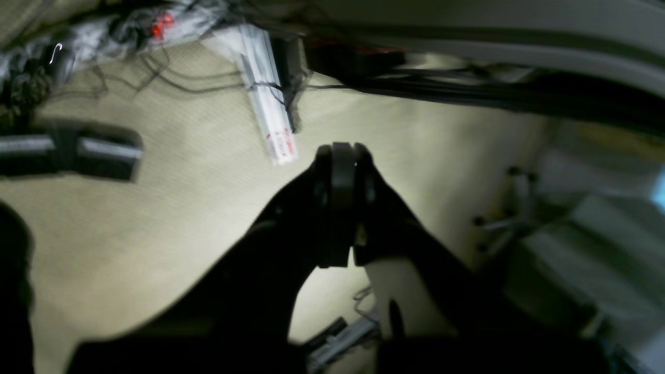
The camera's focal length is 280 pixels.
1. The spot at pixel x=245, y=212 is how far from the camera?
32.2 inches
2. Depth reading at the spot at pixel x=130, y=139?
23.4 inches
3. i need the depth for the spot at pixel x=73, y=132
21.2 inches
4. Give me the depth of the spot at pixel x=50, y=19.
18.1 inches
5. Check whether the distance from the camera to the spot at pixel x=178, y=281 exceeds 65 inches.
No
